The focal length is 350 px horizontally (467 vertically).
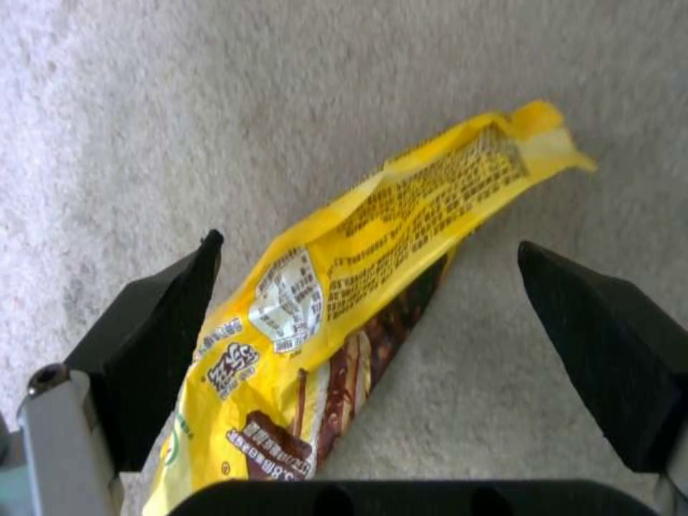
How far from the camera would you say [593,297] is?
0.086 metres

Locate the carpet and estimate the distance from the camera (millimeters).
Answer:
[143,107], 187 millimeters

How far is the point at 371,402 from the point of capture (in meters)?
0.152

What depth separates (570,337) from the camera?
9.6cm

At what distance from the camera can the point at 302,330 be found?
0.136 m

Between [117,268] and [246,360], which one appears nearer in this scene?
[246,360]

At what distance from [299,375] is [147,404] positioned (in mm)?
66

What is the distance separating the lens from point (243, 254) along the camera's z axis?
0.556 feet

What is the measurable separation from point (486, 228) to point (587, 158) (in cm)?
4.0

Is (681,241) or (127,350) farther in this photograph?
(681,241)

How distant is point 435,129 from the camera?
0.143 meters

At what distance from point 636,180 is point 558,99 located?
0.115ft

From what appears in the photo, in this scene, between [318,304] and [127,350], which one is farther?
[318,304]

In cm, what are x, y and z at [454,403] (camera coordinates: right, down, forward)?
(4.5, 4.4, 14.3)

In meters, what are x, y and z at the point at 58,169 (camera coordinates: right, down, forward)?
(-0.172, -0.041, 0.207)

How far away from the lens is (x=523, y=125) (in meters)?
0.122

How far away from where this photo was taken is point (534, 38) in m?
0.132

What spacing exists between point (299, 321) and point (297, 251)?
0.021 meters
